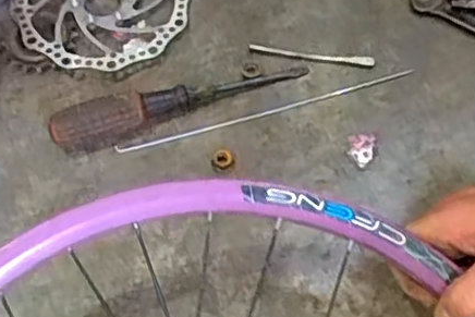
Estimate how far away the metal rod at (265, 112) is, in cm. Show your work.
Edge pixels: (119, 153), (412, 73)
True span across the view ≈ 25.1 cm
Span in the image = √((412 - 119)² + (153 - 73)²) = 304 px
Focal length ≈ 660 px
Distance from the camera = focal length · true span / span in the image = 660 · 25.1 / 304 = 54.5 cm
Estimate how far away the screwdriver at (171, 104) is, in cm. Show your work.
Edge pixels: (50, 137), (306, 67)
True span across the view ≈ 21.4 cm
Span in the image = √((306 - 50)² + (137 - 67)²) = 265 px
Distance from the camera = focal length · true span / span in the image = 660 · 21.4 / 265 = 53.3 cm
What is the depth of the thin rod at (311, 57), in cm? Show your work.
Edge pixels: (248, 49), (375, 63)
True span across the view ≈ 10.9 cm
Span in the image = √((375 - 248)² + (63 - 49)²) = 128 px
Distance from the camera = focal length · true span / span in the image = 660 · 10.9 / 128 = 56.2 cm
